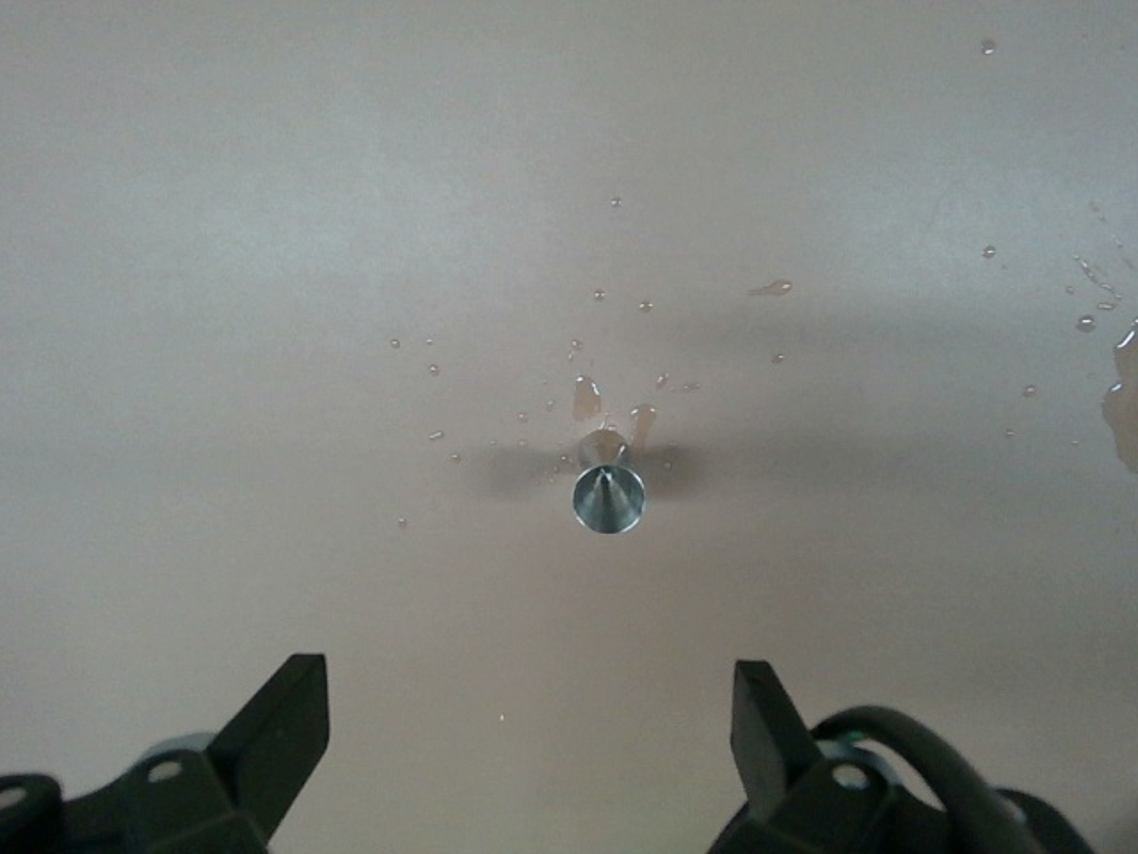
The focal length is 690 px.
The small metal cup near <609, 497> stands 11 cm high.
